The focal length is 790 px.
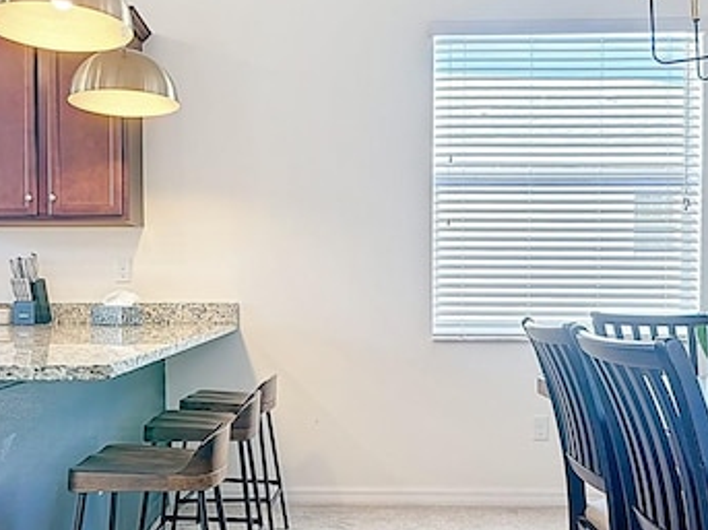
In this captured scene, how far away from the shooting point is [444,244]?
13.1 ft

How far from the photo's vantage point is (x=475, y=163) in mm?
3993

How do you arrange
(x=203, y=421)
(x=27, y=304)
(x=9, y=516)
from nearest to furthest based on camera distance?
(x=9, y=516)
(x=203, y=421)
(x=27, y=304)

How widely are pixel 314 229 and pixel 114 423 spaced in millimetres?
1411

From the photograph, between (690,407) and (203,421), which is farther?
(203,421)

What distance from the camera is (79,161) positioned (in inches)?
142

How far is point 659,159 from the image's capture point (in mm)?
4004

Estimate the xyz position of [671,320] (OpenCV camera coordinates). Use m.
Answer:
(1.13, 0.20, 2.88)

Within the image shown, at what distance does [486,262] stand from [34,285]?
2214 millimetres

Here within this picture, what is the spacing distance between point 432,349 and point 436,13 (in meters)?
1.67

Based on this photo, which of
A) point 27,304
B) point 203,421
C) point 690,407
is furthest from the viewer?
point 27,304

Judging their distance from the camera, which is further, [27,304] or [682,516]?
[27,304]

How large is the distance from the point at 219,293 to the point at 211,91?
1009 millimetres

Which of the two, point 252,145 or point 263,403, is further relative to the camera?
point 252,145

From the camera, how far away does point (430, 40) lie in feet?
13.0

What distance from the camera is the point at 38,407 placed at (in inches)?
89.8

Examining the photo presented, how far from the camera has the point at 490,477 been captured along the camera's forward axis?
13.0 feet

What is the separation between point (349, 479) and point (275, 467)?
51 centimetres

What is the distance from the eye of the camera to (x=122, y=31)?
2411 millimetres

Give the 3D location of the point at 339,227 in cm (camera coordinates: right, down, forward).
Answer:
(-8, -18, 395)

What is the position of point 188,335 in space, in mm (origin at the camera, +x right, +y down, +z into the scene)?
(-655, 277, 3108)

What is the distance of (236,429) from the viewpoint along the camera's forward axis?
106 inches

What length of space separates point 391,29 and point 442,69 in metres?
0.32
